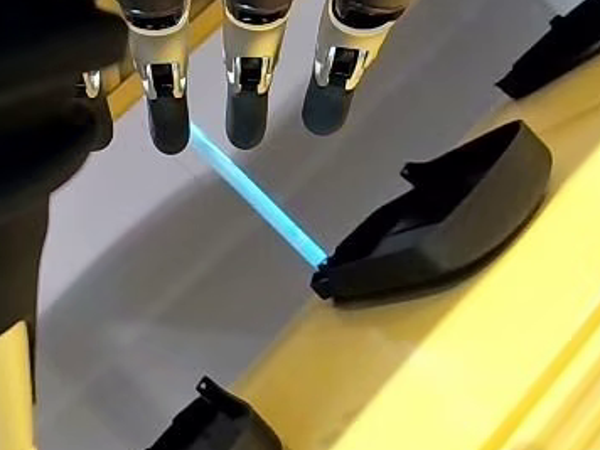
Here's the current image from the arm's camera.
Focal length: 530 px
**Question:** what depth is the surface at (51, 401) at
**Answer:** 663 mm.

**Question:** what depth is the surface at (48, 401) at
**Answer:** 662 mm.

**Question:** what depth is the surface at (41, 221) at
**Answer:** 59 mm.

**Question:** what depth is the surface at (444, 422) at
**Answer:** 213 mm.

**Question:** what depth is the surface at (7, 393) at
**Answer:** 65 mm.

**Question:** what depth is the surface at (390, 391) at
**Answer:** 265 mm.

